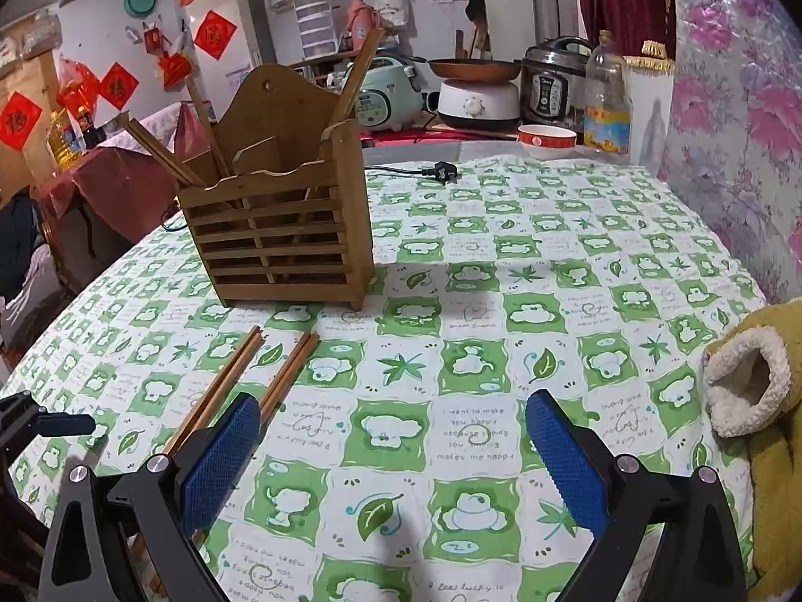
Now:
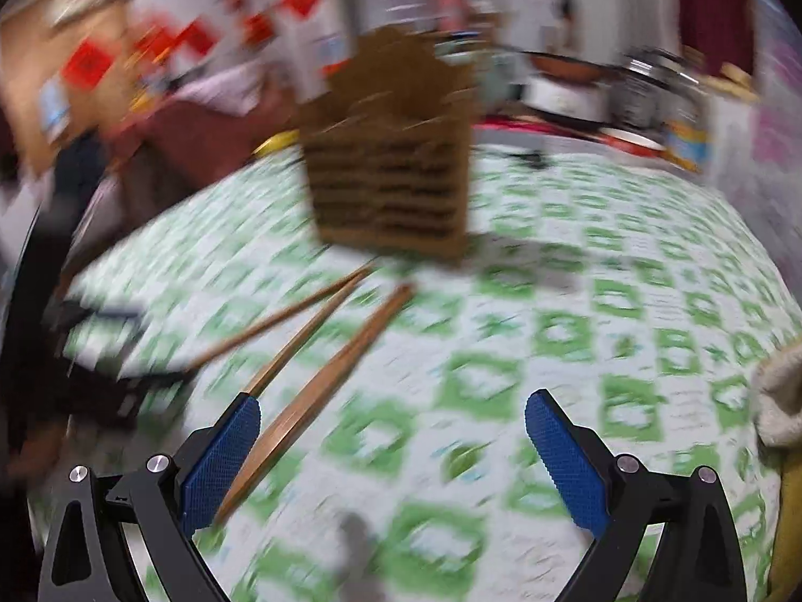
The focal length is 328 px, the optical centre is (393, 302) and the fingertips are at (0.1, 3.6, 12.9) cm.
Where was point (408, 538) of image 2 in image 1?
[335, 596]
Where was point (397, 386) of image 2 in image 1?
[306, 445]
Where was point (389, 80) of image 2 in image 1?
[272, 123]
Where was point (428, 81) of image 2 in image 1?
[312, 117]
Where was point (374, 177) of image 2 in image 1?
[262, 231]
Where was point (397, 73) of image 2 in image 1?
[279, 114]
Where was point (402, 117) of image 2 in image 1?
[285, 161]
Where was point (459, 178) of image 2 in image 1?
[345, 219]
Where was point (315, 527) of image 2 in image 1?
[251, 591]
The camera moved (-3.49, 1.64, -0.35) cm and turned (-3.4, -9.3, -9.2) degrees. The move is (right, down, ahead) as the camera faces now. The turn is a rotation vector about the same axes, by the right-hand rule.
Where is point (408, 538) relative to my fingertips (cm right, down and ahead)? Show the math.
Same point in image 1: (335, 596)
Lens distortion: too large to triangulate
Depth by eye ≈ 11.5 cm
Right of the camera ≈ 0.7 cm
Down from the camera ≈ 10.3 cm
Offset = (right, down, depth) - fingertips = (0.7, 10.3, 11.5) - (0.1, 3.6, 12.9) = (0.6, 6.7, -1.4) cm
If I closed now, would that point be between the fingertips? no
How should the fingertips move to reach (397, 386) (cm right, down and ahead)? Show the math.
Same point in image 1: (306, 445)
Lens distortion: too large to triangulate
Depth by eye ≈ 18.0 cm
Right of the camera = (x - centre x) × depth / focal length = (397 - 393) × 18.0 / 328 = 0.2 cm
Down from the camera = (y - centre y) × depth / focal length = (386 - 302) × 18.0 / 328 = 4.6 cm
Offset = (right, down, depth) - fingertips = (0.2, 4.6, 18.0) - (0.1, 3.6, 12.9) = (0.1, 1.0, 5.1) cm
If I closed now, would that point be between the fingertips? no
